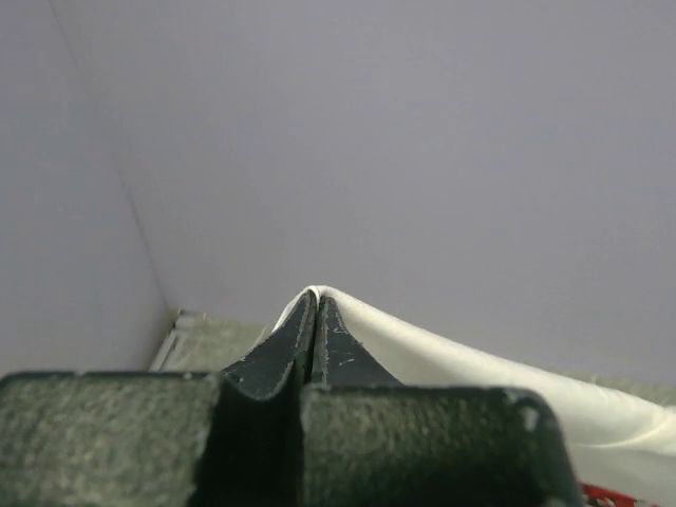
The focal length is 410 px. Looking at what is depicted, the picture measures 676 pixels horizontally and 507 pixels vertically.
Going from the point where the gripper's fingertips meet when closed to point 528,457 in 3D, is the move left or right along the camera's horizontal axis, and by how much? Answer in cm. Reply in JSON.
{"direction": "right", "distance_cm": 2.0}

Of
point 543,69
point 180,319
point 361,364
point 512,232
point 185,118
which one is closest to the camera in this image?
point 361,364

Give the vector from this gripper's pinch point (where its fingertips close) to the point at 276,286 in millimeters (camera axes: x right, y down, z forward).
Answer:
(-82, 27, 457)

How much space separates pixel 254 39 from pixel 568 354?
587 millimetres

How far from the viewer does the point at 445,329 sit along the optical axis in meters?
0.611

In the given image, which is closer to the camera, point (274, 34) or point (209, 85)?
point (274, 34)

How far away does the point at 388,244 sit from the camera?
0.519m

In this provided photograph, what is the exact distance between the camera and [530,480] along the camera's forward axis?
0.029 m

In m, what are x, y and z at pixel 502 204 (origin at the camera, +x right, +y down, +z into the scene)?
(0.183, -0.057, 0.454)

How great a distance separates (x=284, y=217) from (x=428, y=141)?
0.648 ft

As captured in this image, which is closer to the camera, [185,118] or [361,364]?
[361,364]

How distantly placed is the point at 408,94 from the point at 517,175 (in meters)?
0.144

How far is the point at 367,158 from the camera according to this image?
0.442 meters

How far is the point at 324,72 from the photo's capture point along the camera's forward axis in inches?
15.27

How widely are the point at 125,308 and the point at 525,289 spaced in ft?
1.754

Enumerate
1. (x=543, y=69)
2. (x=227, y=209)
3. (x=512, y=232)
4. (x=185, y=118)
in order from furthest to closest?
(x=227, y=209) > (x=512, y=232) > (x=185, y=118) > (x=543, y=69)

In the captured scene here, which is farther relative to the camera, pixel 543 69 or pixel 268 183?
pixel 268 183

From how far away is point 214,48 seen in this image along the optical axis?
388 mm

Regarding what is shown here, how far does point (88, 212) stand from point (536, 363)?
64.8 centimetres

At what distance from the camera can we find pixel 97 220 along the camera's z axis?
0.481m

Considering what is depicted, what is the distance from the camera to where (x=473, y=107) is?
0.388 metres

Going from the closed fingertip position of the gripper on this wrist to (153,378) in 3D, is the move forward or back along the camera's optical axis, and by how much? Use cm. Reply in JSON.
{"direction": "back", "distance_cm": 11.6}

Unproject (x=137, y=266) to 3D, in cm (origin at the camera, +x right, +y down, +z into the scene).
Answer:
(-28.0, 1.5, 57.9)

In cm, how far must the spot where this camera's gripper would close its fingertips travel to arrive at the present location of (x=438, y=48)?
30.4

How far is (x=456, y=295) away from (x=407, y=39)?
33.0 cm

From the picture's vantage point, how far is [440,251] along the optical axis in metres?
0.513

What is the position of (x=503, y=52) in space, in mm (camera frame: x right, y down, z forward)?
(143, -175, 352)
